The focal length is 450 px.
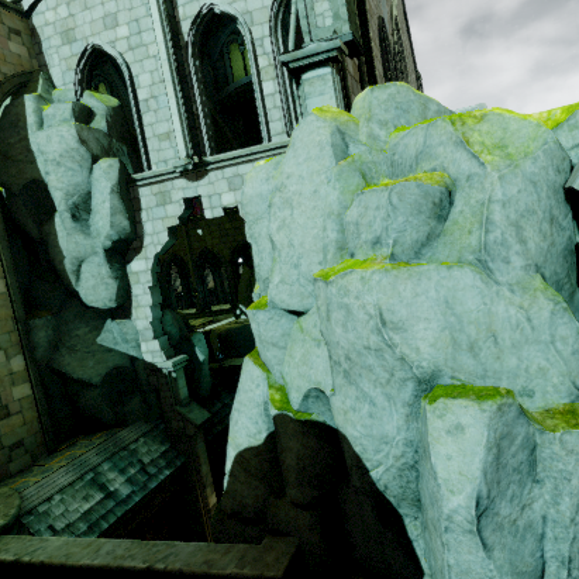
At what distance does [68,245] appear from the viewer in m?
15.9

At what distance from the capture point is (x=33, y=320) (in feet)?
50.7

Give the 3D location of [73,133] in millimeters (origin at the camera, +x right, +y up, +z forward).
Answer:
(-6744, 5000, 15385)

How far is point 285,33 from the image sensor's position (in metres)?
25.4

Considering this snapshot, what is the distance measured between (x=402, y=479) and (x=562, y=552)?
7.03 feet

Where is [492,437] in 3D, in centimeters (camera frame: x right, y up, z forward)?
(228, -166, 480)

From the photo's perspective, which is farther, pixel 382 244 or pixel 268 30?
pixel 268 30

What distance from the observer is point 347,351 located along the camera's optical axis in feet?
21.1

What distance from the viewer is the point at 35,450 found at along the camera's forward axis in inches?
602

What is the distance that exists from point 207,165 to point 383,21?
795 centimetres

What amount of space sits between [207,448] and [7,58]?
15.4 metres

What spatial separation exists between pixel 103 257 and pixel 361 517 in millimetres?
12404

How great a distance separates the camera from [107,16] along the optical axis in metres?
15.8

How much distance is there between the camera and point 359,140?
25.3 ft

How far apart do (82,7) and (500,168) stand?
16272 mm

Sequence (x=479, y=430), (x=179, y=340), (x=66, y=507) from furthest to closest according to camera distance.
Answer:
(x=179, y=340) → (x=66, y=507) → (x=479, y=430)

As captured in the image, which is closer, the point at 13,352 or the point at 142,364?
the point at 13,352

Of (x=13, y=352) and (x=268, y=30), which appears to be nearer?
(x=268, y=30)

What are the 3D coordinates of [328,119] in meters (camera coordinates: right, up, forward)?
(0.74, 2.98, 7.83)

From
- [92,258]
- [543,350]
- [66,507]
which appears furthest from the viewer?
[92,258]

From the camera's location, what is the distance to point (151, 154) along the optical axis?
16.0 m

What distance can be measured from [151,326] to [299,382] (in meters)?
9.88

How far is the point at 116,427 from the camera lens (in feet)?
55.9
